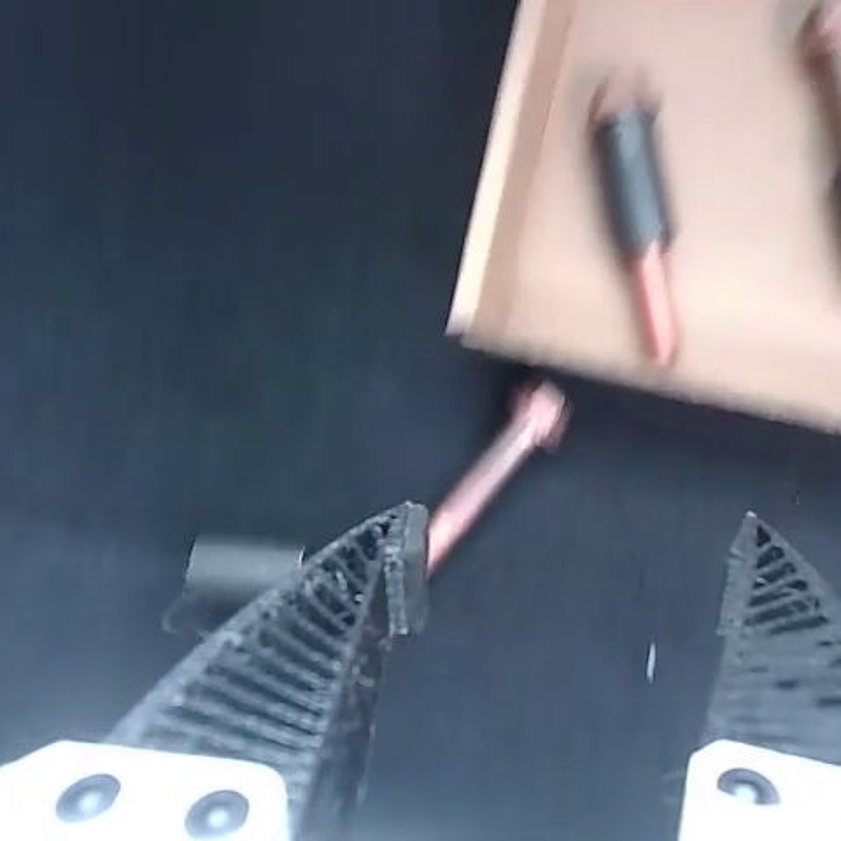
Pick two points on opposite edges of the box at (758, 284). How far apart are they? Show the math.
Physical size ≈ 9.2 cm
Edge pixels: (732, 407), (806, 68)
Apparent size = √((806 − 732)² + (407 − 68)²) = 347 px
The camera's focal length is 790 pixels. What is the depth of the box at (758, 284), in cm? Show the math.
Distance = focal length × physical size ÷ apparent size = 790 × 9.2 ÷ 347 = 20.9 cm
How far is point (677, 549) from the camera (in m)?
0.23
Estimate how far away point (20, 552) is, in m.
0.25
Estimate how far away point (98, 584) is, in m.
0.25
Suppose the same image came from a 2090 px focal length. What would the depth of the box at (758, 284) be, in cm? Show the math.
Distance = focal length × physical size ÷ apparent size = 2090 × 9.2 ÷ 347 = 55.4 cm
